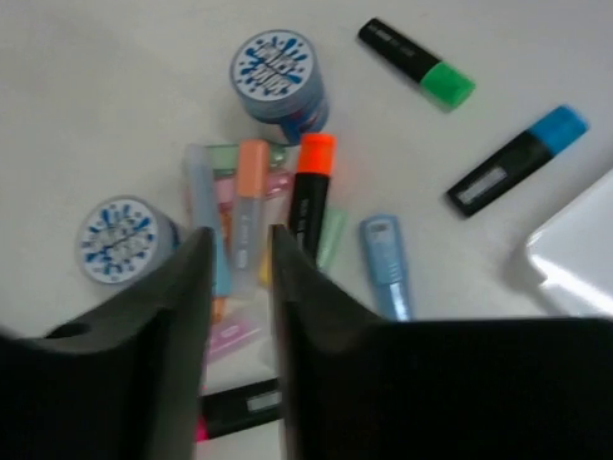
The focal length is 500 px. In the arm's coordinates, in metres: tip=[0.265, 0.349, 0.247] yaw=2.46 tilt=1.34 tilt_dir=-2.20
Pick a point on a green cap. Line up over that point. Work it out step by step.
Green cap: at (445, 82)
Where the gripper would land: (334, 338)
Offset right in the picture ≈ 0.101 m
Offset up in the picture ≈ 0.176 m
Picture right, in the arm's axes = (cos(yaw), sin(yaw)) = (cos(2.46), sin(2.46)) = (-0.777, 0.630)
Picture up, in the arm's axes = (-sin(yaw), cos(yaw)) = (-0.630, -0.777)
Move = offset right × picture right + offset up × picture up = 0.101 × (-0.777, 0.630) + 0.176 × (-0.630, -0.777) = (-0.189, -0.073) m
Goal = tip + move = (0.265, 0.349) + (-0.189, -0.073) = (0.076, 0.276) m
Distance to move = √((-0.189)² + (-0.073)²) = 0.203 m
Lined up before moving (within 0.02 m)? 0.203 ≥ 0.02, so no
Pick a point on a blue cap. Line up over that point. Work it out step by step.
Blue cap: at (562, 125)
Where the gripper would land: (334, 338)
Offset right in the picture ≈ 0.170 m
Offset up in the picture ≈ 0.129 m
Picture right, in the arm's axes = (cos(yaw), sin(yaw)) = (cos(2.46), sin(2.46)) = (-0.777, 0.630)
Picture up, in the arm's axes = (-sin(yaw), cos(yaw)) = (-0.630, -0.777)
Move = offset right × picture right + offset up × picture up = 0.170 × (-0.777, 0.630) + 0.129 × (-0.630, -0.777) = (-0.213, 0.007) m
Goal = tip + move = (0.265, 0.349) + (-0.213, 0.007) = (0.052, 0.356) m
Distance to move = √((-0.213)² + 0.007²) = 0.213 m
Lined up before moving (within 0.02 m)? 0.213 ≥ 0.02, so no
